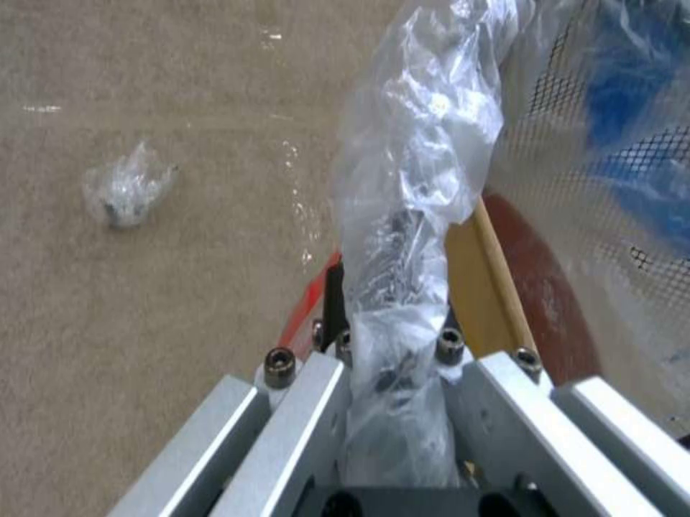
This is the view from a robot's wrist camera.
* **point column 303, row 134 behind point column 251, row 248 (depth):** 4.0 in
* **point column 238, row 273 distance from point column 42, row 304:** 8.5 in
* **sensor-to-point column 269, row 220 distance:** 20.4 in
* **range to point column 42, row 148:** 17.6 in
